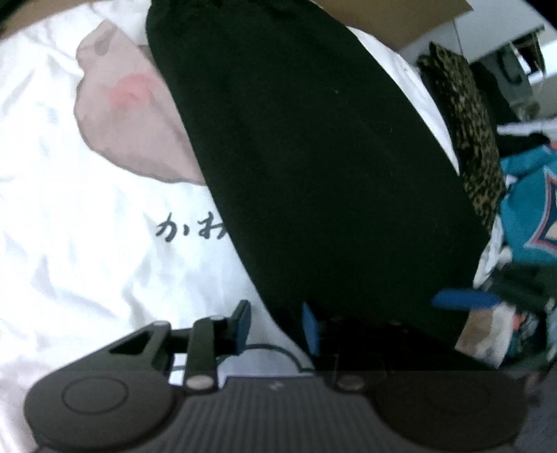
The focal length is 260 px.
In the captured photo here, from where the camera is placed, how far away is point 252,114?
18.5cm

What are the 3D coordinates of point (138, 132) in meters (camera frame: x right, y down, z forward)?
(-0.099, -0.079, 0.151)

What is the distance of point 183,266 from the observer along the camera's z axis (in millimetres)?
157

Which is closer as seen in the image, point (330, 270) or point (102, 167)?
point (102, 167)

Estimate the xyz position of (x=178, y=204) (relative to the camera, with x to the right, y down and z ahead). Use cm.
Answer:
(-6.5, -2.6, 16.1)

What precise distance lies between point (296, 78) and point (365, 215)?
147mm

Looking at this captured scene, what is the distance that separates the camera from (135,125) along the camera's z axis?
15.0cm

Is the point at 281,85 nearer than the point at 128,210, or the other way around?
the point at 128,210

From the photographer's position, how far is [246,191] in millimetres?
177

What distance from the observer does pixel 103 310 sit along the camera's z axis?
127 millimetres

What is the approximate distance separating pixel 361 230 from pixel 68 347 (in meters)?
0.239

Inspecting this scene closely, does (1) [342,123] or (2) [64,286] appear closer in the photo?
(2) [64,286]

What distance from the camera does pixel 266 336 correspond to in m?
0.170

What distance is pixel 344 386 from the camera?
0.060m

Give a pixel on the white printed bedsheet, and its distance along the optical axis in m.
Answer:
[80,251], 0.127 m

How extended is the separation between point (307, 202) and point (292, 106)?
0.294 ft

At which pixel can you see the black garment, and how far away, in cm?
[324,181], 20.2 cm

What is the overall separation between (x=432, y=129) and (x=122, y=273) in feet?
1.406

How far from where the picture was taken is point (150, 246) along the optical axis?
0.489 feet
